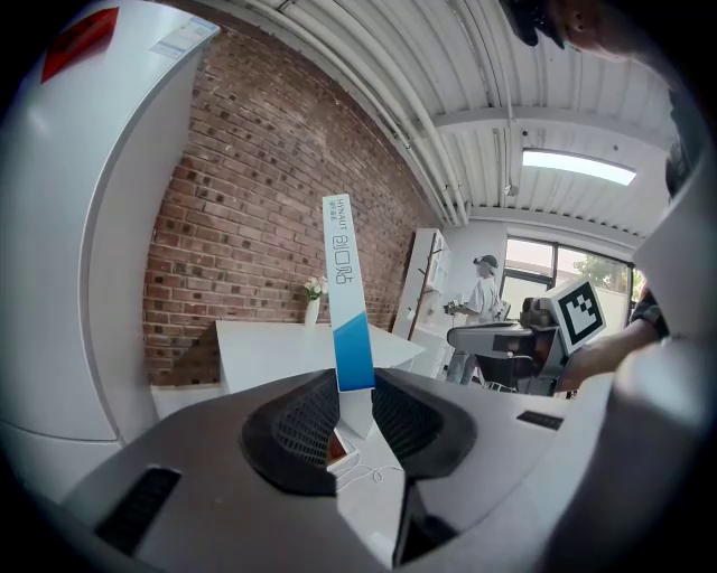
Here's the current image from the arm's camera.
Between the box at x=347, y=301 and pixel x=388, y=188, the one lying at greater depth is pixel x=388, y=188.
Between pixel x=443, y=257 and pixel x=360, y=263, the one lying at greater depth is pixel x=443, y=257.
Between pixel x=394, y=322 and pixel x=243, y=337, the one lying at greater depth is pixel x=394, y=322.
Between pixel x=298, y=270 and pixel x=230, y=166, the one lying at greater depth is pixel x=298, y=270.
